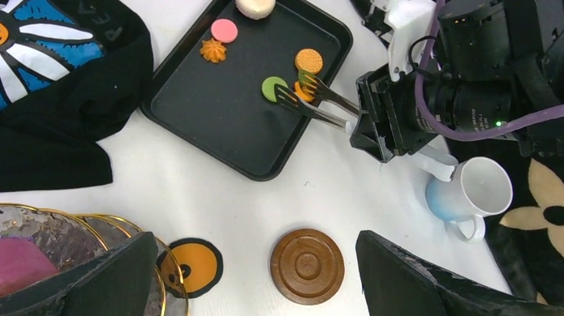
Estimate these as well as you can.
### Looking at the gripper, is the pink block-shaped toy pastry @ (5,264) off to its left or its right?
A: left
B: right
A

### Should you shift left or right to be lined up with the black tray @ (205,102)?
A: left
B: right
A

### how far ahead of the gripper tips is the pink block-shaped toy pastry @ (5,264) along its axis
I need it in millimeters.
19 mm

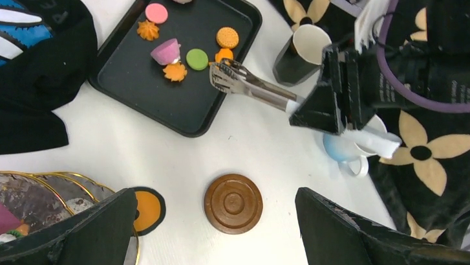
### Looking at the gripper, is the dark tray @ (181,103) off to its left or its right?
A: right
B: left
B

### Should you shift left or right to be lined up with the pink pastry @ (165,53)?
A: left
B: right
A

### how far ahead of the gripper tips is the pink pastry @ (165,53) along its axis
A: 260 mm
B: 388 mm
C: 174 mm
B

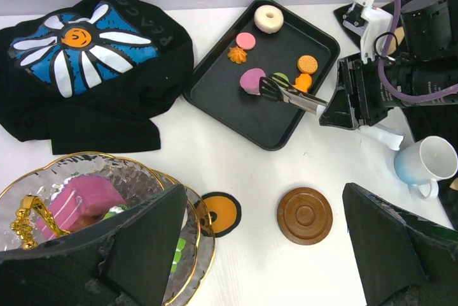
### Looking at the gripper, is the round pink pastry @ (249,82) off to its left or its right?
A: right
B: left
B

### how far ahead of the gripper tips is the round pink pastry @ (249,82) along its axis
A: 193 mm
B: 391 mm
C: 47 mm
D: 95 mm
B

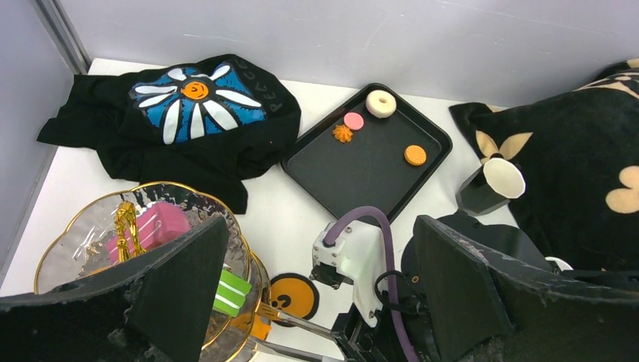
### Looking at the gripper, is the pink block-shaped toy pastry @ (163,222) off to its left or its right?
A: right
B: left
B

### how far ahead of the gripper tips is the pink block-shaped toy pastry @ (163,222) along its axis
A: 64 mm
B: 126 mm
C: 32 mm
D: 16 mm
A

